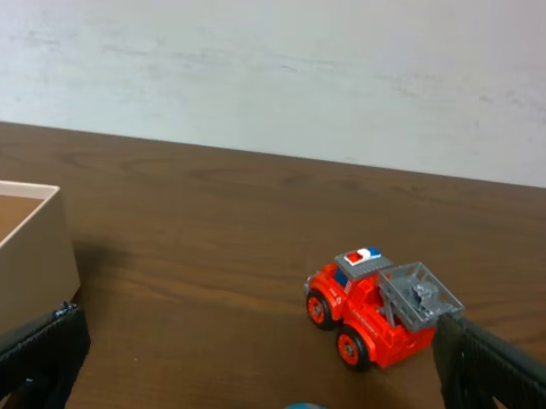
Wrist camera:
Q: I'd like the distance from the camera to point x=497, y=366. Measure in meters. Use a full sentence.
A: In camera coordinates, point x=497, y=366 has a depth of 0.072 meters.
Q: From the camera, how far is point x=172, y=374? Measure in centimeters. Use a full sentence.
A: Point x=172, y=374 appears at a camera distance of 26.2 centimeters.
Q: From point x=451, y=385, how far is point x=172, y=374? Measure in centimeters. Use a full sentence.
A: The segment joining point x=451, y=385 and point x=172, y=374 has a length of 22.2 centimeters.
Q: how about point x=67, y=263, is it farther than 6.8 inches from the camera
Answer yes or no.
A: Yes
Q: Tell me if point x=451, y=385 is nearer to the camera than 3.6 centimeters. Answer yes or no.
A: No
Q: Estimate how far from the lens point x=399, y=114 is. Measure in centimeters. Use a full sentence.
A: Seen from the camera, point x=399, y=114 lies at a depth of 56.0 centimeters.
